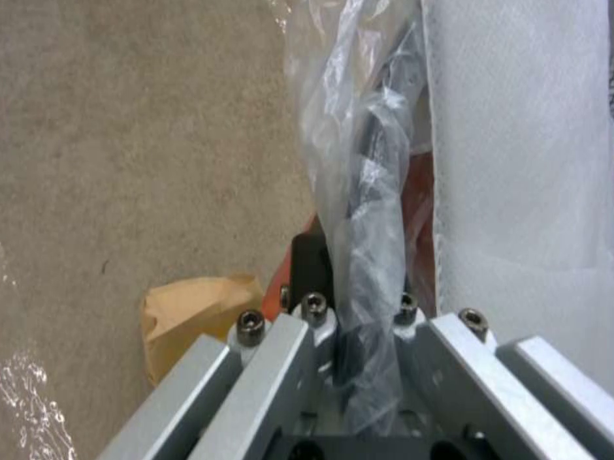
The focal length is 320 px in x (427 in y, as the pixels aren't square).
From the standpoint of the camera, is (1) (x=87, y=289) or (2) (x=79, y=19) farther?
(2) (x=79, y=19)

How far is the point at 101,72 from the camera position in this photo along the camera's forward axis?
497 mm

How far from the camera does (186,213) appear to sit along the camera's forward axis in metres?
0.480

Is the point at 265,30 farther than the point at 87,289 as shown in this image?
Yes

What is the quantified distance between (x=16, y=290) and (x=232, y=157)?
12.00 inches

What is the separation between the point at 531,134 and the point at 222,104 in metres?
0.521

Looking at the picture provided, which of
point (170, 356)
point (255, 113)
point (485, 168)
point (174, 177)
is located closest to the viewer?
point (485, 168)

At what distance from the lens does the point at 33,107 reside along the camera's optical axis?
45.0 centimetres

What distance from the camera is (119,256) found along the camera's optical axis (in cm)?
43.3

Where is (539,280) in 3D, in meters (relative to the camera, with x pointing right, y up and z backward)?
(0.078, -0.013, -0.106)

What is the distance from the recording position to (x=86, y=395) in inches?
14.80

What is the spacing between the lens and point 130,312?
16.43 inches

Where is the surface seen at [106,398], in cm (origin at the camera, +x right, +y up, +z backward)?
(-23.9, -15.1, -38.1)

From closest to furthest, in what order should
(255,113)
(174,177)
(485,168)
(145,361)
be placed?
1. (485,168)
2. (145,361)
3. (174,177)
4. (255,113)

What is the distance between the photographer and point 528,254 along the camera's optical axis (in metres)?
0.103

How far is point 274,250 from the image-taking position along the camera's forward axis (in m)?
0.506

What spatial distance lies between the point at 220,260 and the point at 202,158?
13.0 centimetres

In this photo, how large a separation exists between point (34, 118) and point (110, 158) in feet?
0.342

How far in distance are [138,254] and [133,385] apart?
0.130m

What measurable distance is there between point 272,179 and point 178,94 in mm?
187

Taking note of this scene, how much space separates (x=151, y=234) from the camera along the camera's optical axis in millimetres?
455

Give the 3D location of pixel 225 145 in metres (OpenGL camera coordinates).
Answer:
(-0.135, 0.106, -0.531)

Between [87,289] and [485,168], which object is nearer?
[485,168]
